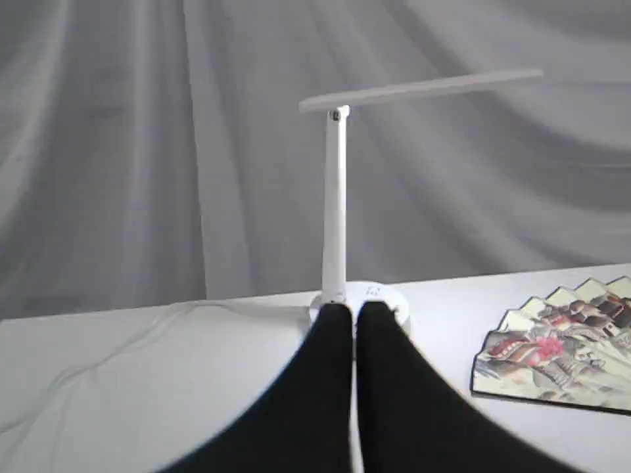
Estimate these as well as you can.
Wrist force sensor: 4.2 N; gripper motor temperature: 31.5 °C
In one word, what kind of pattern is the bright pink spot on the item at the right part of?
Floral

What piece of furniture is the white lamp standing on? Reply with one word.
Table

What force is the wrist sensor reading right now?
4.2 N

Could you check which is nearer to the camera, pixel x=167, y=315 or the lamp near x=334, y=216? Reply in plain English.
The lamp near x=334, y=216 is closest.

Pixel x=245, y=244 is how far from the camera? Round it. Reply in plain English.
The depth is 167 cm.

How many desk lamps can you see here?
Just one

